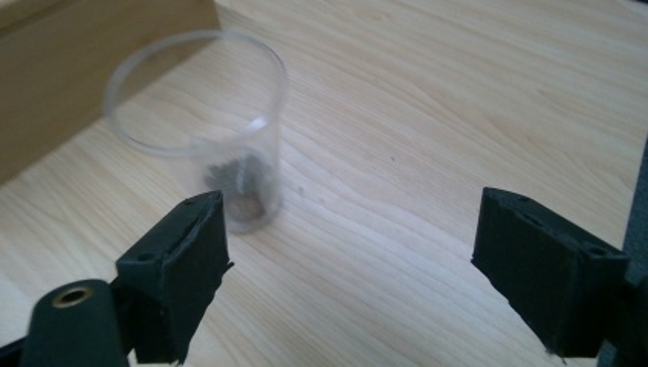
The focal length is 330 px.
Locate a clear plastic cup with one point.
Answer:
(202,130)

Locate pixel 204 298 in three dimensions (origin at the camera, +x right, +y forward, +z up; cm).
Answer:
(-2.8, 7.9, -2.8)

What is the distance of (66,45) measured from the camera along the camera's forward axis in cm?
20.3

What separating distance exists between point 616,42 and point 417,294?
0.32m

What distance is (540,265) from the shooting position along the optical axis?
7.2 cm

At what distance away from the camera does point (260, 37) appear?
29.9cm

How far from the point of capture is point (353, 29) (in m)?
0.31

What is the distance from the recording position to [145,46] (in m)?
0.25

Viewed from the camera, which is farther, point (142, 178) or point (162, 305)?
point (142, 178)

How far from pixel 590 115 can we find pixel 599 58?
7.7 centimetres

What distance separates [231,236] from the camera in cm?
19.9

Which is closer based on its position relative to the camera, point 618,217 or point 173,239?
point 173,239

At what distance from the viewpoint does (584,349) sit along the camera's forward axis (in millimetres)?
67

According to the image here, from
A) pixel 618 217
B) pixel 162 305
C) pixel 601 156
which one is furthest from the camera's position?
pixel 601 156

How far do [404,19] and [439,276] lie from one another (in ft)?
0.81

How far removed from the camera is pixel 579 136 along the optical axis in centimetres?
24.5

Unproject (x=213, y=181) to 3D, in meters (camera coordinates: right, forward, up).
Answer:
(-0.049, 0.147, 0.001)

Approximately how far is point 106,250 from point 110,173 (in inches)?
2.16
